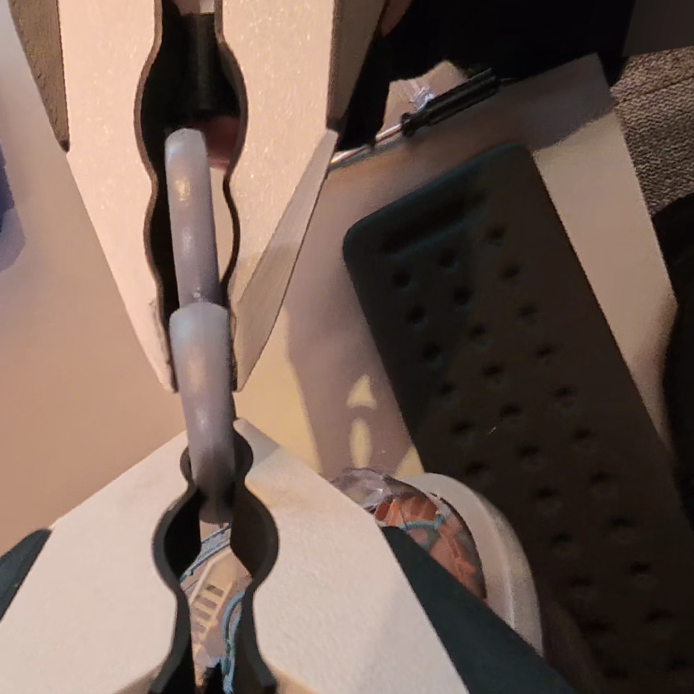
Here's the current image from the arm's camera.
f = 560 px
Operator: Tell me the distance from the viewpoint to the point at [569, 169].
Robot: 35.5 cm
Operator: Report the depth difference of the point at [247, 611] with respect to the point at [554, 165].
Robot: -28.5 cm
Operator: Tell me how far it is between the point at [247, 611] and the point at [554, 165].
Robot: 33.1 cm
